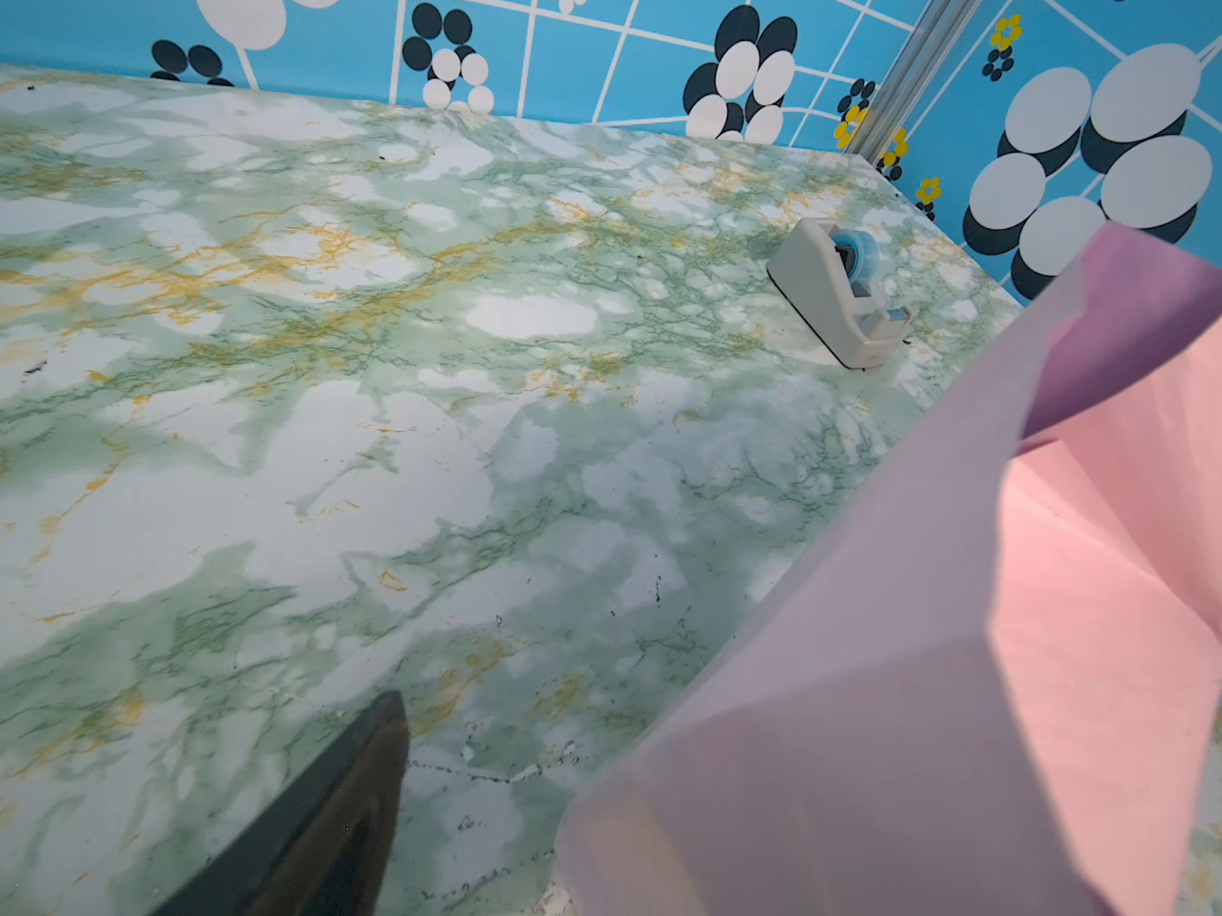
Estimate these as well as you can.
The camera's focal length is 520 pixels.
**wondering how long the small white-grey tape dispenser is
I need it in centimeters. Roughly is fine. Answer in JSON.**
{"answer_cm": 12}

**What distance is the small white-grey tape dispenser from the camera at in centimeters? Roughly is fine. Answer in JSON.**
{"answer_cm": 39}

